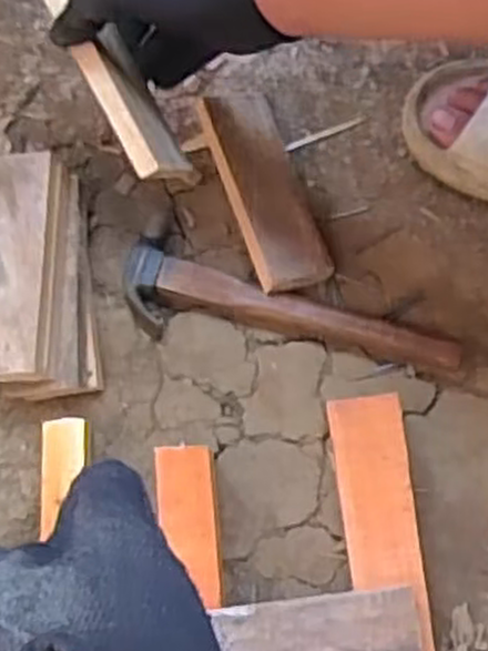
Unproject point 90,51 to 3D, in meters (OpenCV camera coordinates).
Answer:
(-0.099, -0.178, 0.585)

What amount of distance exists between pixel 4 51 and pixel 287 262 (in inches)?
13.09

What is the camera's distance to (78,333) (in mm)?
695

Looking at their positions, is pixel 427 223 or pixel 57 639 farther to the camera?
pixel 427 223

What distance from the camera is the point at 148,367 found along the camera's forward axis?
2.346ft

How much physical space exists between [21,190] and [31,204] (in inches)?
0.59

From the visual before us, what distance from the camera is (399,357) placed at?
0.688 metres

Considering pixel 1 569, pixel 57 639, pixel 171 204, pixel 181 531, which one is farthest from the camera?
pixel 171 204

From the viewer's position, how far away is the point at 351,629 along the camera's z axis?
1.916 ft

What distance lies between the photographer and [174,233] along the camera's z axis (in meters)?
0.746

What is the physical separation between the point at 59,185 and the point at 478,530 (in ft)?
1.397

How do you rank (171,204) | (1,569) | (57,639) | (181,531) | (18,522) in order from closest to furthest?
(57,639) < (1,569) < (181,531) < (18,522) < (171,204)

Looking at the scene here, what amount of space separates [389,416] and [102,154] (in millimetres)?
337

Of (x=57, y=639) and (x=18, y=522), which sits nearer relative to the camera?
(x=57, y=639)

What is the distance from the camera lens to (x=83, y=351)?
27.48 inches

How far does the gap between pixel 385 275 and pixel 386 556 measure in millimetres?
233

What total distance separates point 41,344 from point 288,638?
0.922ft

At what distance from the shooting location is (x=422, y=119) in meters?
0.718

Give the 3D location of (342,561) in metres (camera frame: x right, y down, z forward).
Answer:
(0.076, 0.184, 0.658)

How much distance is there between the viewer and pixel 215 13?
0.539 metres

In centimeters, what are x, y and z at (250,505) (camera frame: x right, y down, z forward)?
(0.5, 14.2, 67.5)

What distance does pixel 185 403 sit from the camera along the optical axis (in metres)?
0.702

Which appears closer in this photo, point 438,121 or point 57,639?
point 57,639
